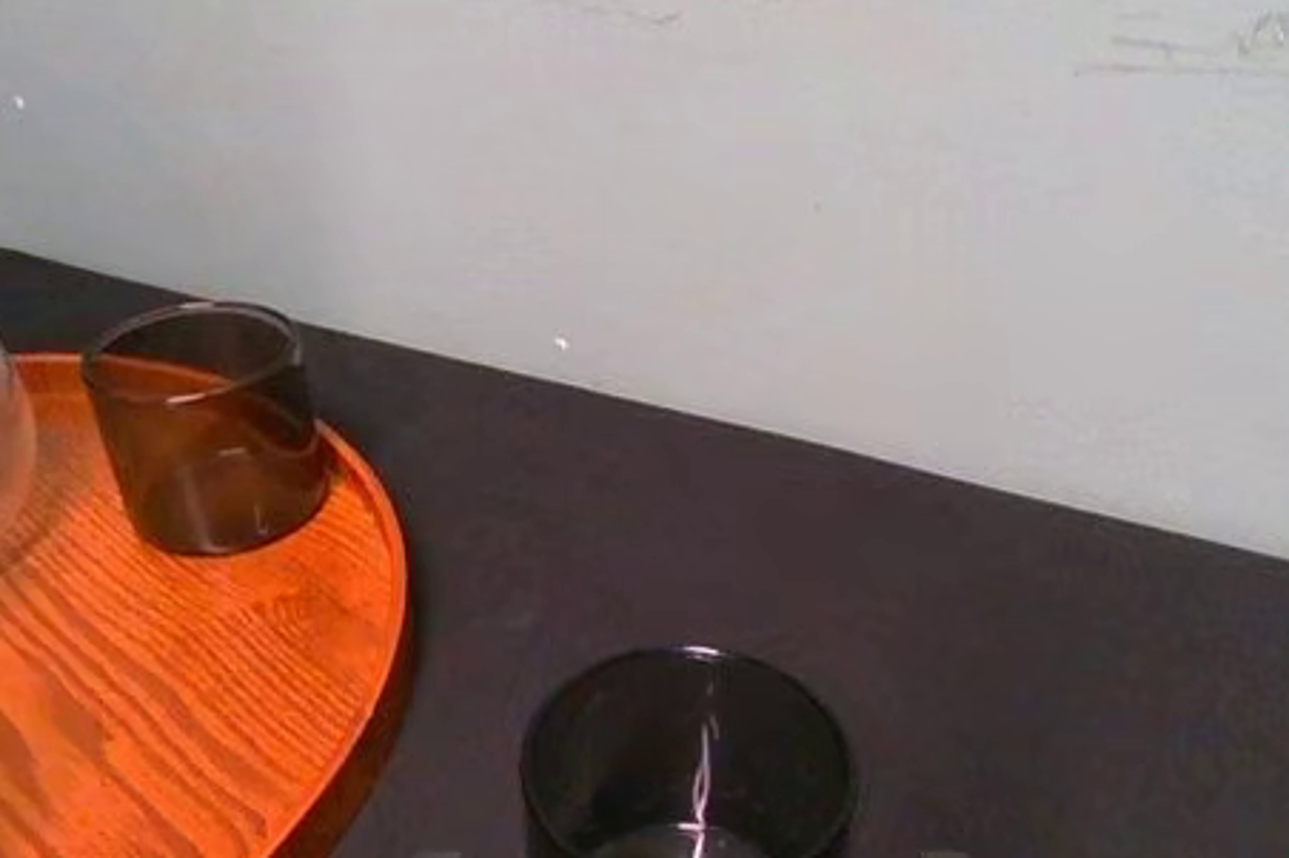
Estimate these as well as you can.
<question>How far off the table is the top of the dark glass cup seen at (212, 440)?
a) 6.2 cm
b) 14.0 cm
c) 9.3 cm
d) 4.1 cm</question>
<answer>a</answer>
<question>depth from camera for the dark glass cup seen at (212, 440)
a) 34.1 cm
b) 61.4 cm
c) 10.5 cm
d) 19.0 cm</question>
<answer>a</answer>
